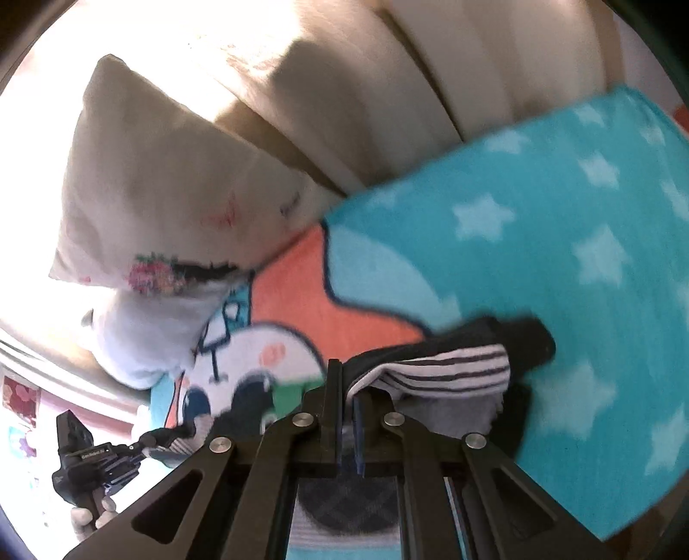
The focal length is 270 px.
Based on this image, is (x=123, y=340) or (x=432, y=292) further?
(x=123, y=340)

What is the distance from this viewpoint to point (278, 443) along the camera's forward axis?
6.7 cm

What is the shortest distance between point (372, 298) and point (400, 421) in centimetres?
17.0

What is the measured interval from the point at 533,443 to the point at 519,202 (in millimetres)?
193

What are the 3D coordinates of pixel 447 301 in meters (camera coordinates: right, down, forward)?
(0.085, 0.004, 0.200)

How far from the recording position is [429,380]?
10.3 cm

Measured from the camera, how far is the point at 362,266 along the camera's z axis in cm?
26.2

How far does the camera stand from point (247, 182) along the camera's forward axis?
183 mm

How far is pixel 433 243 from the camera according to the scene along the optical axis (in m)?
0.224

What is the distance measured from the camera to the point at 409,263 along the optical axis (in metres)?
0.232

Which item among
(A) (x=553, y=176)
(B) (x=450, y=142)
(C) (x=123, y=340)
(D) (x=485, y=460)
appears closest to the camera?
(D) (x=485, y=460)

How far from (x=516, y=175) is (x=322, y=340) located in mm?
252

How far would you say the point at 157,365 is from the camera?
339 millimetres

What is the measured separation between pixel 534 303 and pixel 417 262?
108 mm

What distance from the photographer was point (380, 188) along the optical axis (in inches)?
11.26

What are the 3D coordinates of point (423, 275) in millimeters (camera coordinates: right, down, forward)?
(71, -18, 220)

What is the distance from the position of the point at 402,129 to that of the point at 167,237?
240 mm

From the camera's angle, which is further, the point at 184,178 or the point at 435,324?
the point at 435,324

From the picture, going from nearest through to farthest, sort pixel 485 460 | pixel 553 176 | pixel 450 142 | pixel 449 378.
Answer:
pixel 485 460
pixel 449 378
pixel 553 176
pixel 450 142

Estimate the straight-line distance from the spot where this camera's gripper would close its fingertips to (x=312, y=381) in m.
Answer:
0.127

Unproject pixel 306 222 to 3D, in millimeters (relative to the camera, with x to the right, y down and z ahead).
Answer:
(-35, -73, 256)

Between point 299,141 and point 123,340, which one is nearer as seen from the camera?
point 299,141

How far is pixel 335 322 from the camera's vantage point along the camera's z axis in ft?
0.844

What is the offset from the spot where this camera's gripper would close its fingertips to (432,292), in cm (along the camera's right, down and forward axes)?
(7.4, -4.0, 8.1)

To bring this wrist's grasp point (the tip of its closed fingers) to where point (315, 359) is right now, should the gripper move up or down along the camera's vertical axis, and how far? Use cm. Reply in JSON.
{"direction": "down", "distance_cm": 2.5}

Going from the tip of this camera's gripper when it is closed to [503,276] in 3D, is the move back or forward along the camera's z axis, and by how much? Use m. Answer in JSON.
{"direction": "forward", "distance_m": 0.048}

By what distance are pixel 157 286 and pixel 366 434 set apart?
26.0 centimetres
